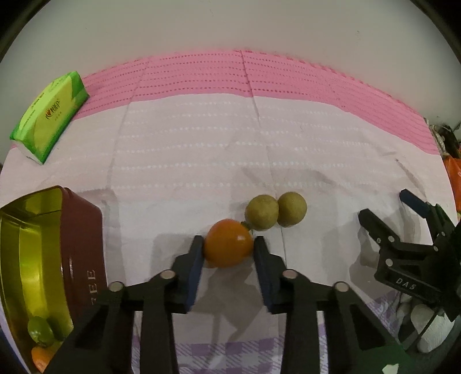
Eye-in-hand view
> Width across the green fruit near (261, 212), please.
A: 24 mm
B: 13 mm
A
> Find the distance between the small orange near (228, 240) and the green fruit near (261, 212).
A: 21 mm
B: 50 mm
C: 14 mm
D: 32 mm
D
